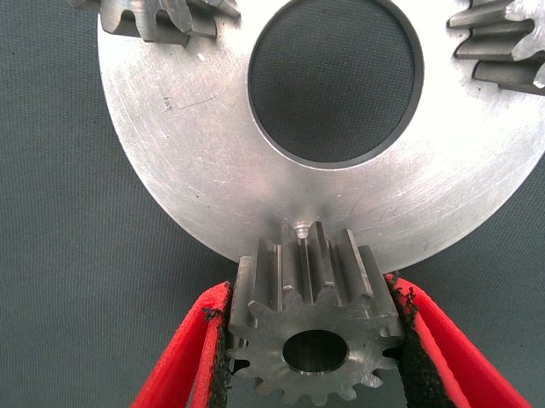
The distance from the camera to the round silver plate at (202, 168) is eleven centimetres.
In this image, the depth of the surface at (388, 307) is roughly seven centimetres.
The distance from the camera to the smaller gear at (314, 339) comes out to eight centimetres.
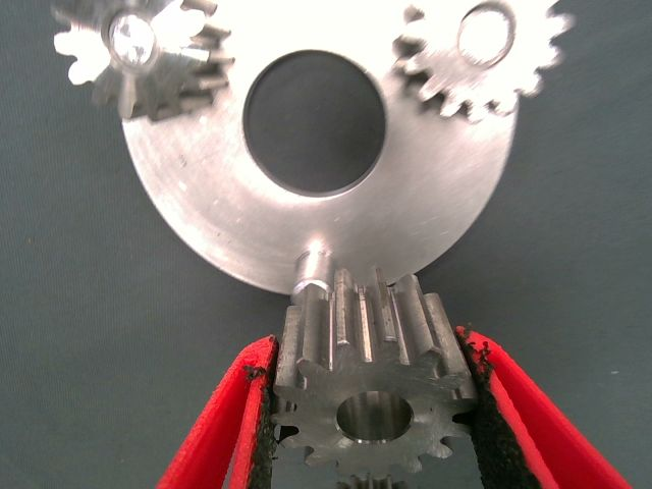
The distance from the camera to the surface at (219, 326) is eighteen centimetres.
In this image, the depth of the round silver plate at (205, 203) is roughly fifteen centimetres.
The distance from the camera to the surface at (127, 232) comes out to seventeen centimetres.
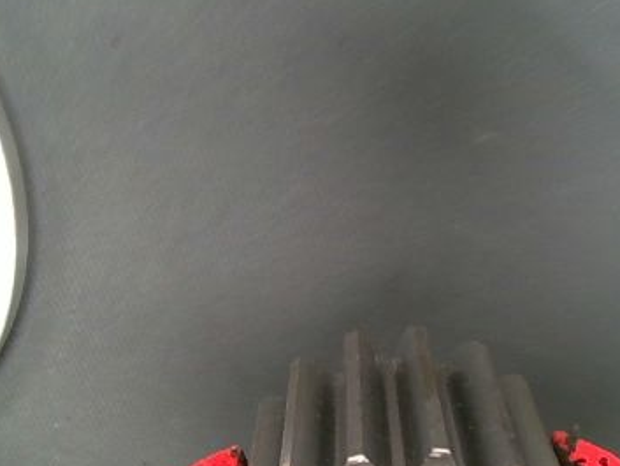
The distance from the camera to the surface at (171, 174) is fourteen centimetres.
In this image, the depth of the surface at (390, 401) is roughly eight centimetres.
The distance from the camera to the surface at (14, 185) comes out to thirteen centimetres.
